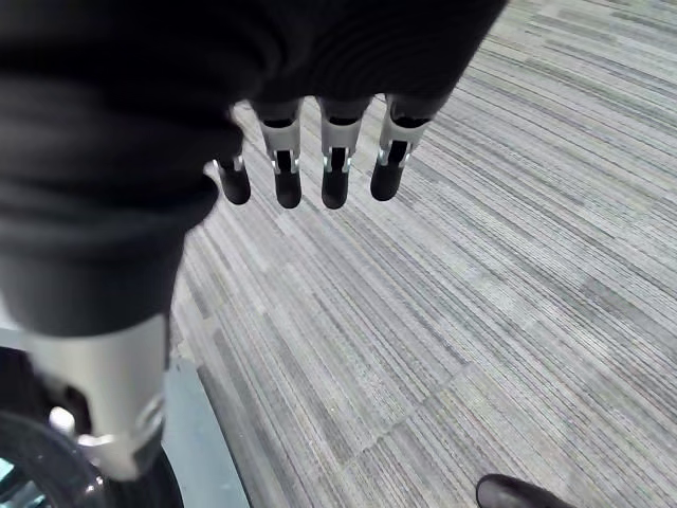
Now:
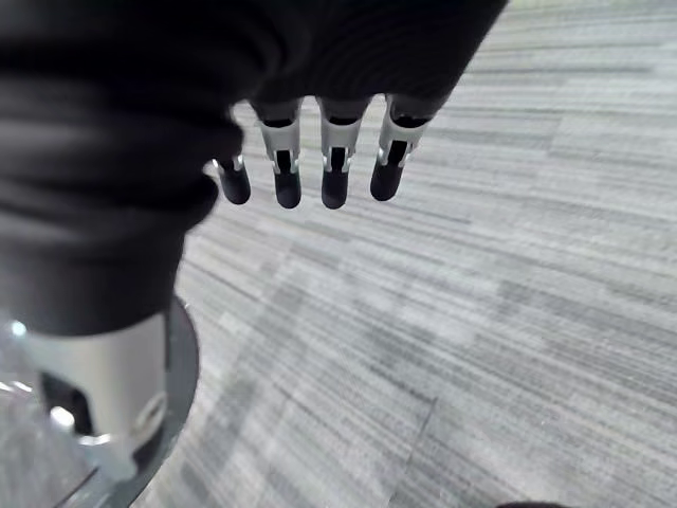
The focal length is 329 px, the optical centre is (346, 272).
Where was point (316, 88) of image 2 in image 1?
on the gripper
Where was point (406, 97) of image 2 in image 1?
on the gripper
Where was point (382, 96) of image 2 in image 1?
on the gripper
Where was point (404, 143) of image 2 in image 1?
on the gripper
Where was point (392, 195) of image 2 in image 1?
on the gripper
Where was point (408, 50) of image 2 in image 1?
on the gripper
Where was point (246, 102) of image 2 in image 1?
on the gripper
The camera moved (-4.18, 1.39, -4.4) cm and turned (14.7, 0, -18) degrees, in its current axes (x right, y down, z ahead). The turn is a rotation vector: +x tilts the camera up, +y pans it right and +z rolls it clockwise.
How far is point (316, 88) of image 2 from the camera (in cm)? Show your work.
In image 1: it moves with the camera, so can't triangulate
Depth ≈ 7.8 cm
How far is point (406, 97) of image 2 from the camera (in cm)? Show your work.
In image 1: it moves with the camera, so can't triangulate
Depth ≈ 8.3 cm
